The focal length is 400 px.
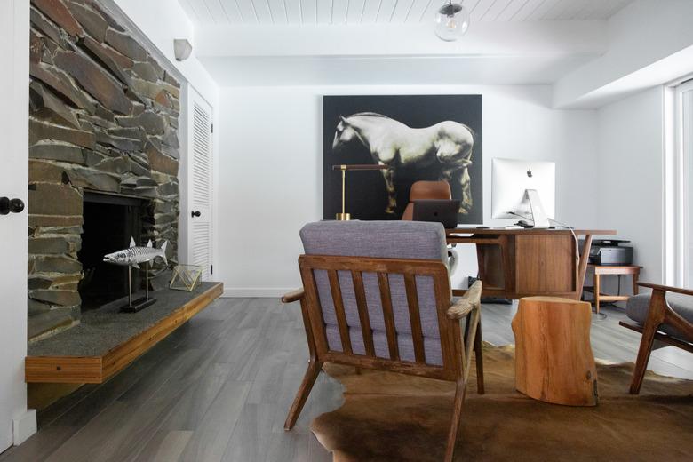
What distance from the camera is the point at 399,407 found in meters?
1.85

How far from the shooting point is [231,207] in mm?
4883

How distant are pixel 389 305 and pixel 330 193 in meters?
3.38

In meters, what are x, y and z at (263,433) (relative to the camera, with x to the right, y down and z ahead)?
(-0.34, 0.82, 1.63)

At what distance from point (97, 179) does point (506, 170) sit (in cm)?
261

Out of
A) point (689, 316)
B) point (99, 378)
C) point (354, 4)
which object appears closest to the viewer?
point (99, 378)

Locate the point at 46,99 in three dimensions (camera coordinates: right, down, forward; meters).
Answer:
(-1.35, -0.59, 1.81)

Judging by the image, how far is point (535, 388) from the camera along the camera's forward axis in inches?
76.7

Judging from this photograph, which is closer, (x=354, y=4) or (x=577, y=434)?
(x=577, y=434)

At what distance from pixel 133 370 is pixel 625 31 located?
4.91 m

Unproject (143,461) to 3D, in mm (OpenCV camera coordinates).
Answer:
(-714, 811, 1416)

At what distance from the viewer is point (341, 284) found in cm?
162

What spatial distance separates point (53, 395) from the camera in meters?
1.85

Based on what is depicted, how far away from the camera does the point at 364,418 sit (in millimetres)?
1742

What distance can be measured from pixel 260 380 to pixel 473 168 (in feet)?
11.9

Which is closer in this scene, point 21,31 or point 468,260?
point 21,31

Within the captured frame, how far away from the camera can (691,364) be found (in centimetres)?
250

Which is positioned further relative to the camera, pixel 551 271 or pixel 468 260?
pixel 468 260

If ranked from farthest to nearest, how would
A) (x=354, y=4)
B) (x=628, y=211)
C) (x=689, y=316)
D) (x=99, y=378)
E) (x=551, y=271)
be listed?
(x=628, y=211), (x=354, y=4), (x=551, y=271), (x=689, y=316), (x=99, y=378)

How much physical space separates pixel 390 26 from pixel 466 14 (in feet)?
4.46

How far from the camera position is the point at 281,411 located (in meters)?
1.82

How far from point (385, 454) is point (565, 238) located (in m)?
1.92

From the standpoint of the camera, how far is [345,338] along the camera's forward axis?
5.51 feet
